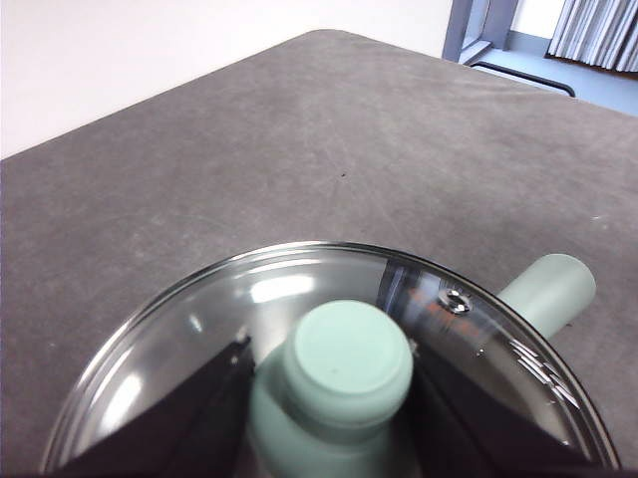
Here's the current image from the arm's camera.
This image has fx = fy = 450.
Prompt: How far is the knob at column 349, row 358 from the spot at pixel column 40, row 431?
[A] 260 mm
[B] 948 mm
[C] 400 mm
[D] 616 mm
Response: A

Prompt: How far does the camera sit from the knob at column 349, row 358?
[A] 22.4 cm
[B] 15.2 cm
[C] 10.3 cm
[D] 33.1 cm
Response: C

